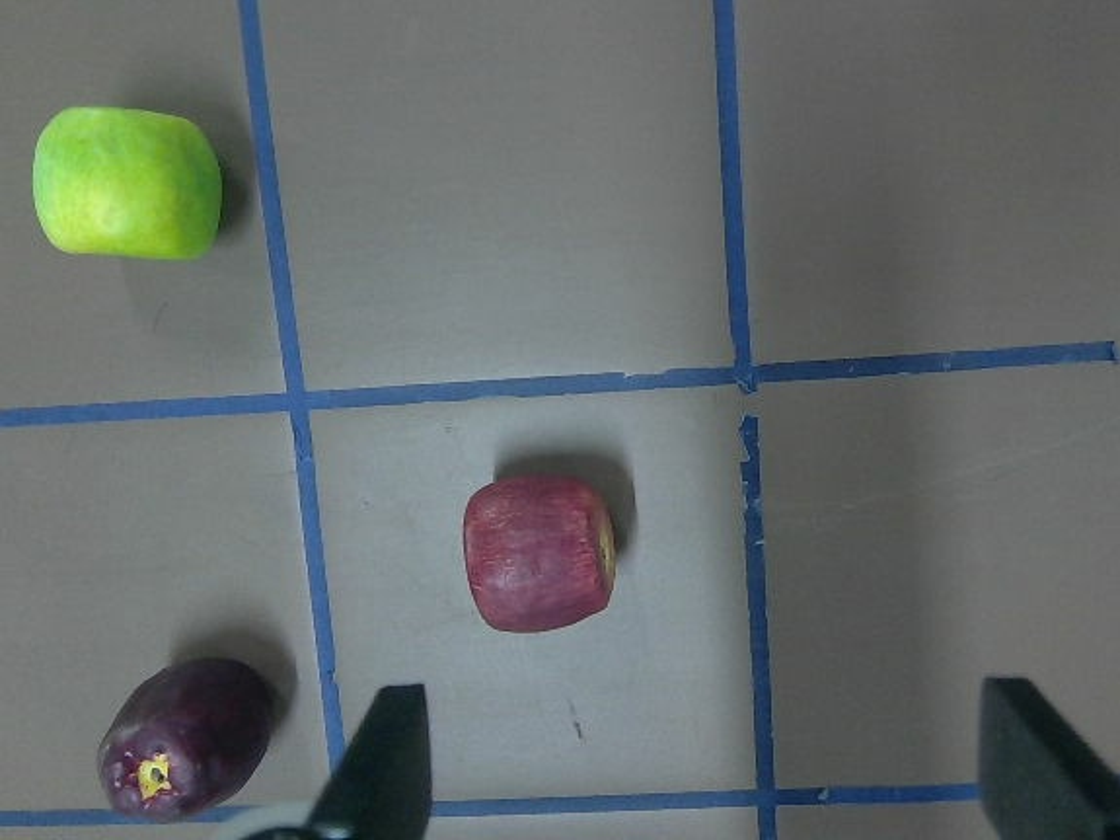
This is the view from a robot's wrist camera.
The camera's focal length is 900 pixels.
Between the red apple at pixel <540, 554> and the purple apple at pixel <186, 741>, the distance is 20.0 centimeters.
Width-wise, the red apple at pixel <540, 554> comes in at 7.4 centimeters.
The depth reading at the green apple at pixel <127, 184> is 41.0 centimeters.
